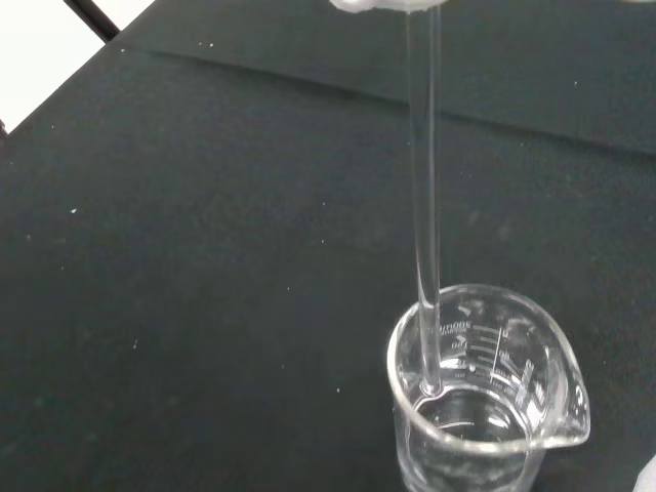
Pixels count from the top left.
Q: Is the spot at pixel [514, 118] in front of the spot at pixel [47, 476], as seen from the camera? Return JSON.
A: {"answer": false}
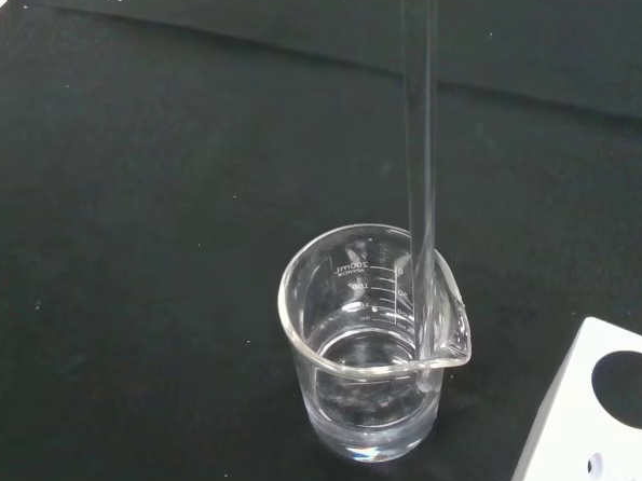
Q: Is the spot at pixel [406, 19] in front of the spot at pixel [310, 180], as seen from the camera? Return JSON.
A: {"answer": false}
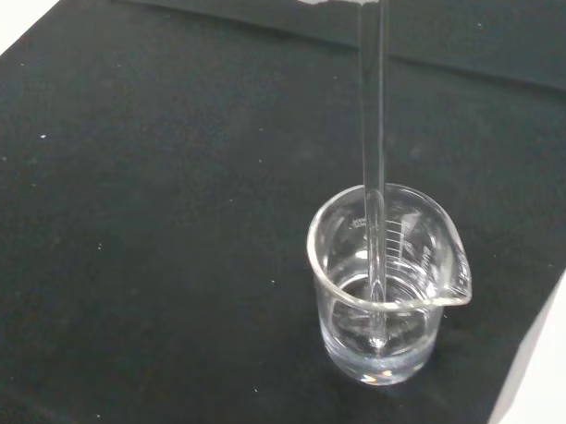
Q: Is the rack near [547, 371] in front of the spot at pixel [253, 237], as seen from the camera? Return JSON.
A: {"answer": true}
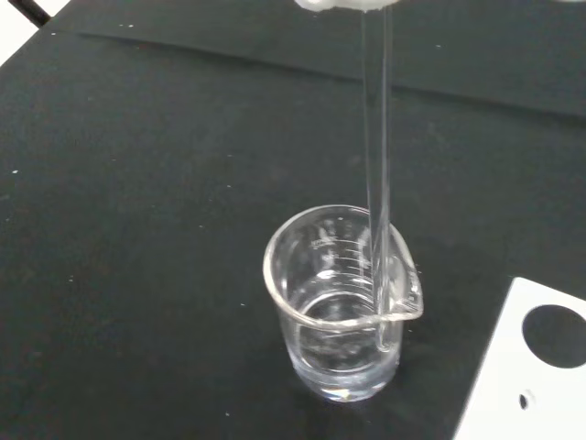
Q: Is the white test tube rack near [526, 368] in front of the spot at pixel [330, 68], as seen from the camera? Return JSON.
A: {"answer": true}
